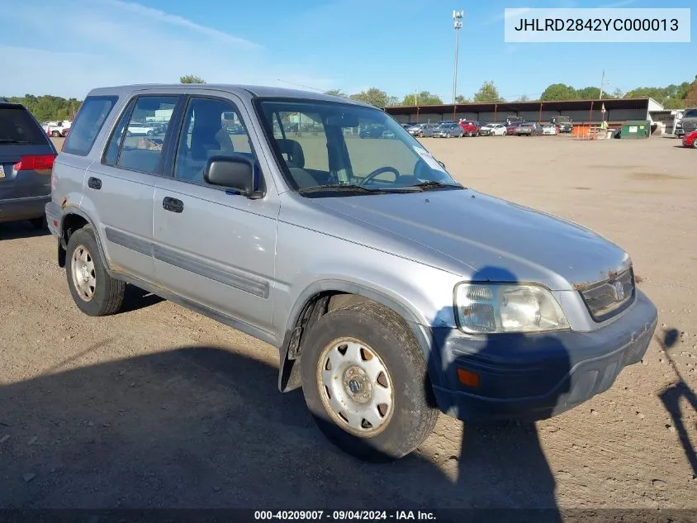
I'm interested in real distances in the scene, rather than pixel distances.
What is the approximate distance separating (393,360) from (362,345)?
0.22 meters

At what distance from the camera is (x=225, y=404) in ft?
12.0

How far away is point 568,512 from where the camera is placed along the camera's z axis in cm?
275

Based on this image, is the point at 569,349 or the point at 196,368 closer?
the point at 569,349

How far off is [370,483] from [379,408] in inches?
14.5

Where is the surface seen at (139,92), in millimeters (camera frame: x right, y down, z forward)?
(-1669, -1349, 4685)

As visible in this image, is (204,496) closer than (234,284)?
Yes

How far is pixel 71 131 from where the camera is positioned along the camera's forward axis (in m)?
5.33

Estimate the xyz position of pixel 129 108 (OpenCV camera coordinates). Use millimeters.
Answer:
(-1755, -1223, 4704)

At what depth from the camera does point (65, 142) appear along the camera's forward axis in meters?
5.32

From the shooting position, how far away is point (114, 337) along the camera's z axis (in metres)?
4.73

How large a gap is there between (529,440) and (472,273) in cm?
129

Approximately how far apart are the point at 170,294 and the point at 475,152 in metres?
29.3

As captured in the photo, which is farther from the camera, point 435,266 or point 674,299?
point 674,299

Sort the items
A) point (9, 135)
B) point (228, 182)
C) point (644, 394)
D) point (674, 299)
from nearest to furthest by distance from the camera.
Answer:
1. point (228, 182)
2. point (644, 394)
3. point (674, 299)
4. point (9, 135)

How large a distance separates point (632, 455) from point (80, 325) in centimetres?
423

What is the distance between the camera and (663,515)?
274 cm

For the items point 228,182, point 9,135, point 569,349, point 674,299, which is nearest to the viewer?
point 569,349

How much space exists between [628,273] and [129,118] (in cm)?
381

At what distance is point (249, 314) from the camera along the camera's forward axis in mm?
3606

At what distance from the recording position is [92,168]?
4826 mm

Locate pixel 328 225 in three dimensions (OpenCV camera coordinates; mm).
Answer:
(-107, -192, 3106)

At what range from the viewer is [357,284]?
295 cm
